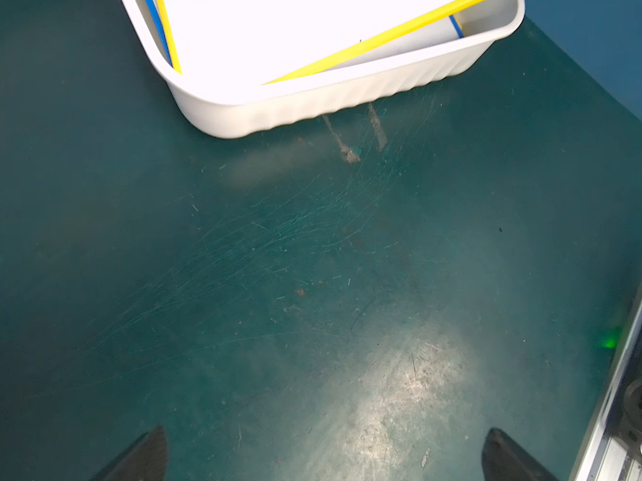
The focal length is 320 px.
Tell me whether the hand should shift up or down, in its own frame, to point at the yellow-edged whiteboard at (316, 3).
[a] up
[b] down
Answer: [a] up
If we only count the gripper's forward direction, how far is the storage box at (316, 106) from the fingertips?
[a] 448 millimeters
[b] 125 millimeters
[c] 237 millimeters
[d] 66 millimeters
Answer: [c] 237 millimeters
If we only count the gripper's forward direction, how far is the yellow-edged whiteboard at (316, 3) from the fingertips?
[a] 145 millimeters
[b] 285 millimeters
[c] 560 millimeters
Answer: [b] 285 millimeters
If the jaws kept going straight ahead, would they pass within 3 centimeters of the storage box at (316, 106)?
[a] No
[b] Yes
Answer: [a] No
